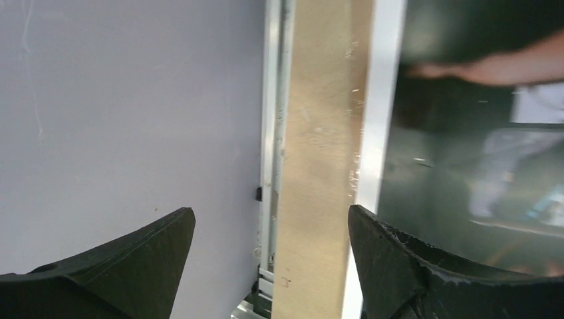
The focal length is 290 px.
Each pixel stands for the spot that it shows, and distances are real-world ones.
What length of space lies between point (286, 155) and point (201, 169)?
0.074 meters

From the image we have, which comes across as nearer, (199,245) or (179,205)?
(179,205)

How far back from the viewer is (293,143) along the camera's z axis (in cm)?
23.9

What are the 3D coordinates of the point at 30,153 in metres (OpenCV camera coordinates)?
(-0.115, -0.004, 0.127)

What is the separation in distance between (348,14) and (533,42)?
0.099 m

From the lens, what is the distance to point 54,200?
142 mm

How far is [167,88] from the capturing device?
189 millimetres

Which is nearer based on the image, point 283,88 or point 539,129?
point 539,129

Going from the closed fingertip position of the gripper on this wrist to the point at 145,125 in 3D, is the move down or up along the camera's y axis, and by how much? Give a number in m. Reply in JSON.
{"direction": "up", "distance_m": 0.048}

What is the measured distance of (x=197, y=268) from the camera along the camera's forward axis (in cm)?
27.5

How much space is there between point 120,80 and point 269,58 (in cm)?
12.3

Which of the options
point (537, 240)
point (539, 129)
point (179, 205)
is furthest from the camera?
point (179, 205)

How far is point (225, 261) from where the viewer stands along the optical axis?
32.0 centimetres

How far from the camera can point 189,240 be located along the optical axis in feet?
0.446

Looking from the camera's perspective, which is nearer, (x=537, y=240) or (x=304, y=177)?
(x=537, y=240)

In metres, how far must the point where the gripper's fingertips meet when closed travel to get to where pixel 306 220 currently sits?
0.124

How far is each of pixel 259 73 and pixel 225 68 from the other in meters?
0.032

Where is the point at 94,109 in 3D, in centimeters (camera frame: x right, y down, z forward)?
(-10.0, -2.8, 14.7)

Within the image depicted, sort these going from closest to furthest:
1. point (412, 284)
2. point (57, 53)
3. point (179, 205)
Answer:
point (412, 284) < point (57, 53) < point (179, 205)

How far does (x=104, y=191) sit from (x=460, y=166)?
21.9cm

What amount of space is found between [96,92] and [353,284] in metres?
0.244

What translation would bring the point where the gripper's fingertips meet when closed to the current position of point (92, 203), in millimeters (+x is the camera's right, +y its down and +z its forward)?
(-102, -2, 12)

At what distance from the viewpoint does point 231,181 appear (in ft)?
0.955

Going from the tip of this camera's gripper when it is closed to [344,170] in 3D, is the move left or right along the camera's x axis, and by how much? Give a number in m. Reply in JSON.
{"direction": "right", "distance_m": 0.054}

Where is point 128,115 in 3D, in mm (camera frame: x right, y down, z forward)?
(-93, -28, 166)

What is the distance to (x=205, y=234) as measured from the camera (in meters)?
0.272

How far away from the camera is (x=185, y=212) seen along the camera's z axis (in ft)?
0.433
